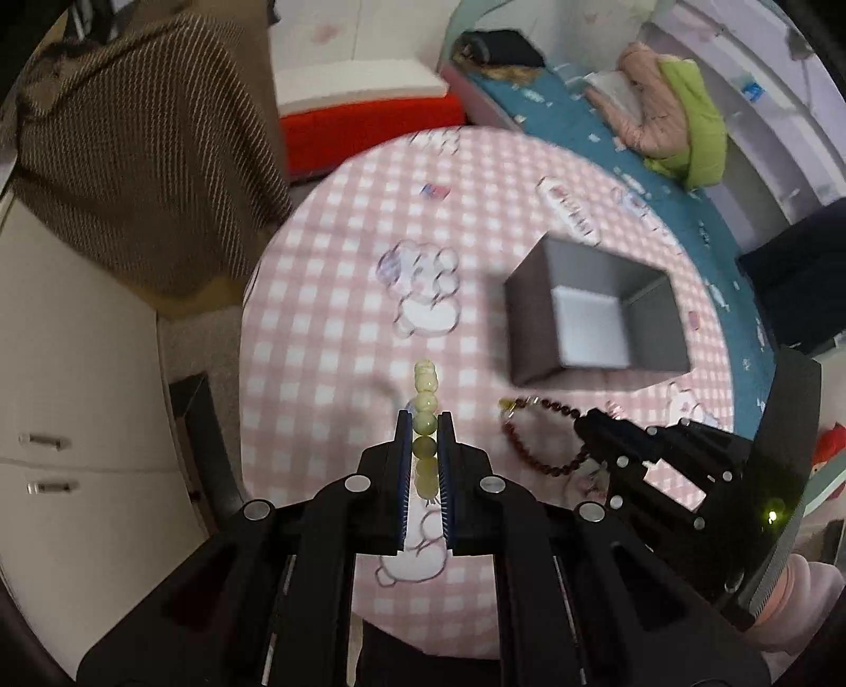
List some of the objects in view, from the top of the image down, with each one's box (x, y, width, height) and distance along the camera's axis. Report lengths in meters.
1. red cloth: [280, 93, 185, 87], 0.880 m
2. gray open box: [505, 234, 186, 152], 0.266 m

